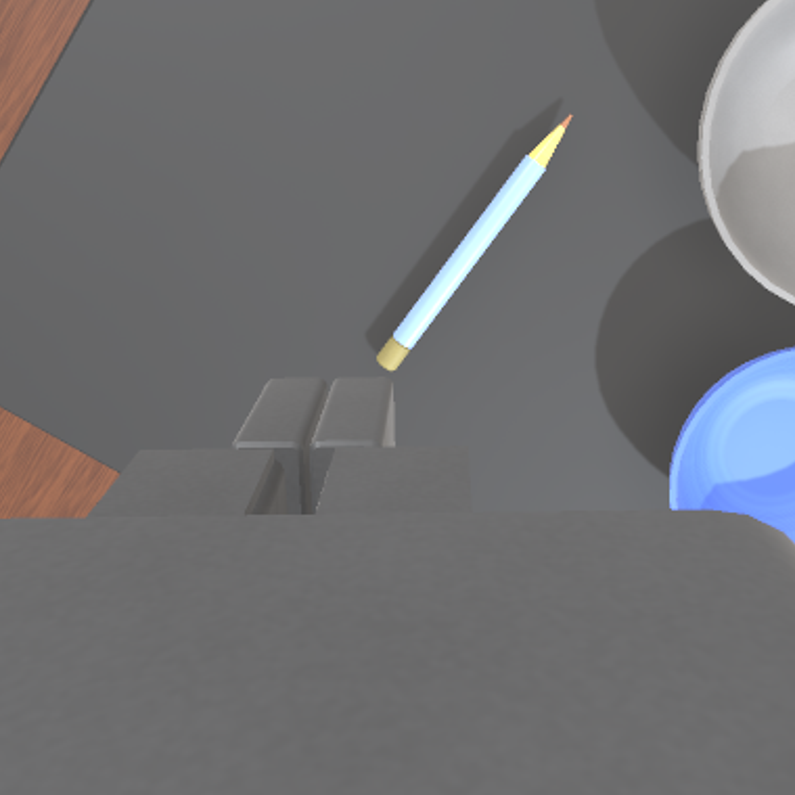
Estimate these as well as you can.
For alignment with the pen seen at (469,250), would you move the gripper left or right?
The answer is right.
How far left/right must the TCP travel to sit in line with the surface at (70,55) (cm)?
My estimate is 14.7 centimeters to the left.
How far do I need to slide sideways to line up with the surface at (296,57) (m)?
Should be 0.050 meters to the left.
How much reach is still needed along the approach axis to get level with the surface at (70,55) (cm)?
30.5 centimeters from the fingertips.
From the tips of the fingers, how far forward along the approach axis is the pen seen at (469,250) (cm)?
Close to 30.2 centimeters.
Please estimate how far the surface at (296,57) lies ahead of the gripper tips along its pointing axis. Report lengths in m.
About 0.309 meters, forward only.
